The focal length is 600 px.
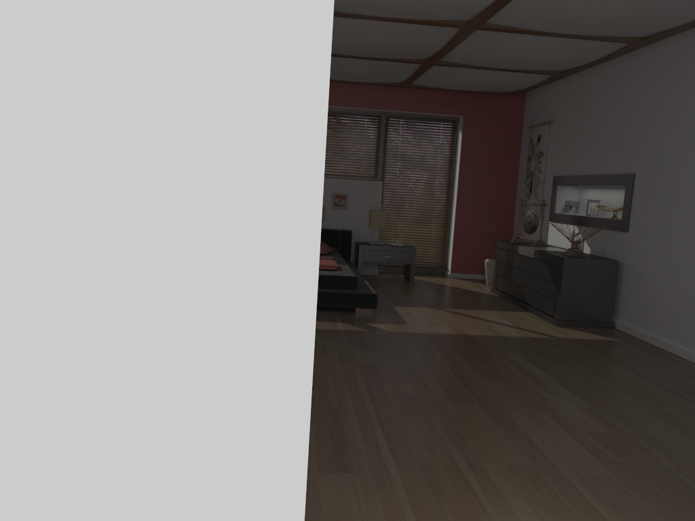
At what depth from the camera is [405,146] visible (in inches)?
310

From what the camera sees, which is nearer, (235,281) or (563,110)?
(235,281)

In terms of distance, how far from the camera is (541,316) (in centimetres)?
561

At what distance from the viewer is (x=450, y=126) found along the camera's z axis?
795 centimetres

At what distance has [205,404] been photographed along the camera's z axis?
133 centimetres

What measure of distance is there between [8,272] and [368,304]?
4140 mm

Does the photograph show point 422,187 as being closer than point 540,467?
No

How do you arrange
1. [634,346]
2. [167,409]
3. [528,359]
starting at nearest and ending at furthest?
1. [167,409]
2. [528,359]
3. [634,346]

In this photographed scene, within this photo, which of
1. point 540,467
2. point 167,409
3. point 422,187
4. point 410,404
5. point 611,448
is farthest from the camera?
point 422,187

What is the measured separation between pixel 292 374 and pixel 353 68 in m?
5.42

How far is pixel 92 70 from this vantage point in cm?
122

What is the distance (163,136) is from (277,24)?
1.09 ft

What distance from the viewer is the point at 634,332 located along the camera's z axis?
507 centimetres

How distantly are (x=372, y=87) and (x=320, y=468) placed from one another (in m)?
6.02

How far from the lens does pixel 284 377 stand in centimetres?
134

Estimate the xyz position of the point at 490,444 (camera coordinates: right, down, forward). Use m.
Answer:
(0.64, 0.82, 2.68)

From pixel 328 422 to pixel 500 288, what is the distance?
4.35 meters

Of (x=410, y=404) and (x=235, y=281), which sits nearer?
(x=235, y=281)

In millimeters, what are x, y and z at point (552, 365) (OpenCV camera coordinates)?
(1366, 704, 4017)

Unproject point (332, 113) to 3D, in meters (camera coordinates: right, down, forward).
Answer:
(-0.19, -1.89, 7.72)

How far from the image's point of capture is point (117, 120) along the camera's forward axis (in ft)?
4.06

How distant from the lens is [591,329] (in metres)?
5.26

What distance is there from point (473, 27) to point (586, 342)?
2601 mm
